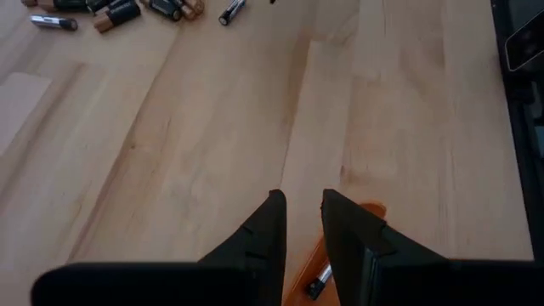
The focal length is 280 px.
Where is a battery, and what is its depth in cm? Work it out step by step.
Location: (44, 20)
Edge pixels: (29, 18), (77, 25)
Apparent size = √((77 − 29)² + (25 − 18)²) = 49 px
Actual size ≈ 4.6 cm
Distance = focal length × actual size / apparent size = 280 × 4.6 / 49 = 26.3 cm
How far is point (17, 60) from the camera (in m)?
0.27
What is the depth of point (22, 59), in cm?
26.5
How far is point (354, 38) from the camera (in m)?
0.29
